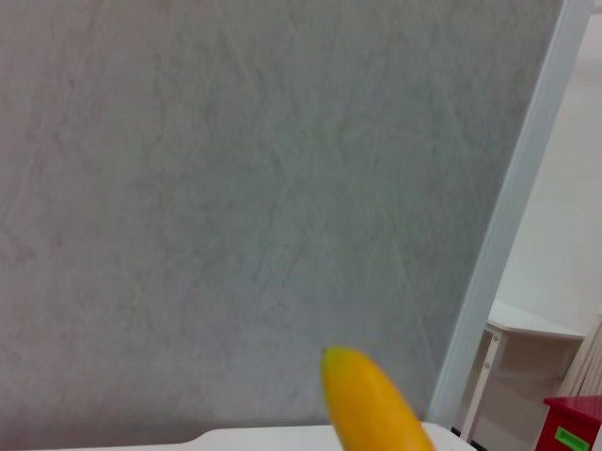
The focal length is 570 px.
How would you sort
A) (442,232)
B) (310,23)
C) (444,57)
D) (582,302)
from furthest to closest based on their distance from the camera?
(582,302), (442,232), (444,57), (310,23)

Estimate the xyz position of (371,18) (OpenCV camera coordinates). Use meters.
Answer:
(0.082, -0.227, 0.623)

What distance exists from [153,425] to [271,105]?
1.203 ft

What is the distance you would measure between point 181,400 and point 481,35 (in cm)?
55.8

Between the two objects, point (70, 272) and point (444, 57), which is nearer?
point (70, 272)

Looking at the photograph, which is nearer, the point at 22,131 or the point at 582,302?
the point at 22,131

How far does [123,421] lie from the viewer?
606mm

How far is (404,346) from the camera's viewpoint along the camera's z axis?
0.800m

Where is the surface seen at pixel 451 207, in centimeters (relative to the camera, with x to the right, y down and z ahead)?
(20.7, -2.8, 76.3)

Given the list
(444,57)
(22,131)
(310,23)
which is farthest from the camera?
(444,57)

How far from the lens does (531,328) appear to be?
194.7cm

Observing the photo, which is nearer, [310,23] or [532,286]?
[310,23]

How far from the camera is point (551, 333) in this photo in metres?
1.968

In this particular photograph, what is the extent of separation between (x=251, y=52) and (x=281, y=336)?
1.075ft

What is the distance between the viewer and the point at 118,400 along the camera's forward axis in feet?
1.955

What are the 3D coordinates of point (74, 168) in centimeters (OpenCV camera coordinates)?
(-19.5, -5.3, 51.2)

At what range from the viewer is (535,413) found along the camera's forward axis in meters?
2.081

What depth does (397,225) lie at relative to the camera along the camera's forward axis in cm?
72.6

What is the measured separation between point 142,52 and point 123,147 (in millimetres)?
87

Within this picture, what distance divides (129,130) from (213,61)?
0.343 ft

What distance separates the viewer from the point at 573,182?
2126 millimetres

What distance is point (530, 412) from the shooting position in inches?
82.41

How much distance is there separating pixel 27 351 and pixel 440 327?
0.539m
